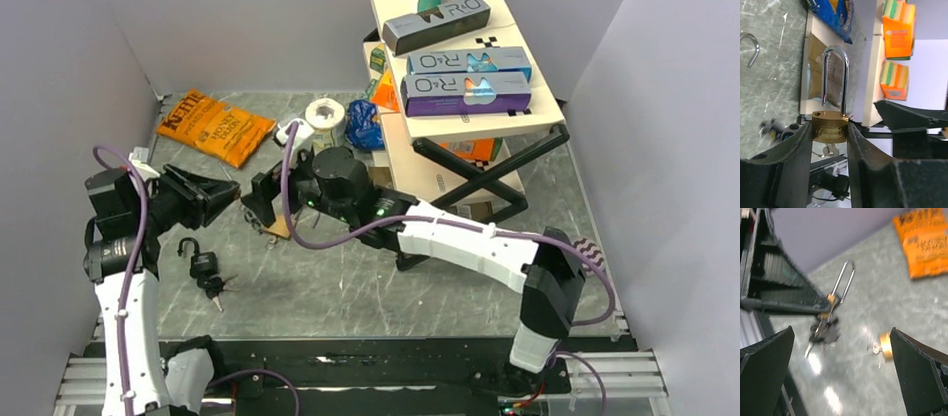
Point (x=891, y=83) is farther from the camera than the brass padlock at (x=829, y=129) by 0.346 metres.
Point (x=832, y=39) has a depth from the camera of 0.606 metres.
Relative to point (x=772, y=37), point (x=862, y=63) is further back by 0.606 metres.
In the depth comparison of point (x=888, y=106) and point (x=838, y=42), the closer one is point (x=888, y=106).
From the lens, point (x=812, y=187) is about 0.651 metres away.
